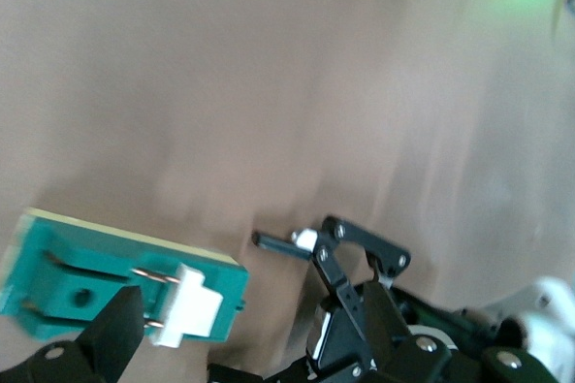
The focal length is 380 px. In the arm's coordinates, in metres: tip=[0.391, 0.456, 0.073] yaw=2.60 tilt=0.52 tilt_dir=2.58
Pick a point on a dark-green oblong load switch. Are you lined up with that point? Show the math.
Dark-green oblong load switch: pixel (66, 266)
Spot straight below the gripper: (194, 235)
Gap right in the picture ≈ -0.071 m
Gap up in the picture ≈ 0.012 m, ignoring height (the point only appears below the landing spot because of the viewpoint)
Picture right, in the arm's axes = (cos(yaw), sin(yaw)) = (cos(2.60), sin(2.60)) = (-0.857, 0.516)
Picture up, in the arm's axes = (-sin(yaw), cos(yaw)) = (-0.516, -0.857)
Move = gap right × picture right + gap up × picture up = -0.071 × (-0.857, 0.516) + 0.012 × (-0.516, -0.857) = (0.055, -0.047) m
Goal = tip + move = (0.391, 0.456) + (0.055, -0.047) = (0.446, 0.409) m
Distance to move = √(0.055² + (-0.047)²) = 0.072 m
Lined up (within 0.02 m)? 0.072 ≥ 0.02, so no
